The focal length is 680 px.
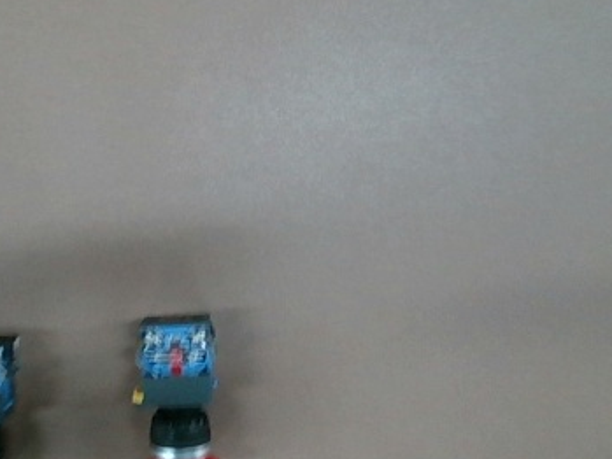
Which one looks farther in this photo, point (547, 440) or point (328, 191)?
point (547, 440)

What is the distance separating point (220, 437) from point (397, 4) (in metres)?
0.23

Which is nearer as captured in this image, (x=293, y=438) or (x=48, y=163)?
(x=48, y=163)

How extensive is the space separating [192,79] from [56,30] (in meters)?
0.07

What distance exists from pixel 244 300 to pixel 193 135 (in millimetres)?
85

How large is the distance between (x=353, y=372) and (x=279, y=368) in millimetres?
37

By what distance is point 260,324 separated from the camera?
33.8cm

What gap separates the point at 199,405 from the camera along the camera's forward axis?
321mm

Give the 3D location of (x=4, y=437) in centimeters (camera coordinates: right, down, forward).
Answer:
(-15.3, 10.6, 32.7)

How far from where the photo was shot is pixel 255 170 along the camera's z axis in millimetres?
332

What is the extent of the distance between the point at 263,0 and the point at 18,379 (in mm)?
223

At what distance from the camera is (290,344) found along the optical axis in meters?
0.34

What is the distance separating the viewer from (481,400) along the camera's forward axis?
35.4 centimetres

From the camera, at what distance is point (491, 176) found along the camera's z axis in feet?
1.13

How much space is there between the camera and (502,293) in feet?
1.15

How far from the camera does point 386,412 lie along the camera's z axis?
1.145ft

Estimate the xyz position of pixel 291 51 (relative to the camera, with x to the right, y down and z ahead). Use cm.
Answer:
(-0.7, -8.6, 32.9)

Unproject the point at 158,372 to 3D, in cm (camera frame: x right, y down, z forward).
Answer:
(-6.8, 6.6, 30.8)

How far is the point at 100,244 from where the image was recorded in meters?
0.33

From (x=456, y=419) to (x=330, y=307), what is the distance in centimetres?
8.7

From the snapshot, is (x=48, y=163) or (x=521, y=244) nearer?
(x=48, y=163)
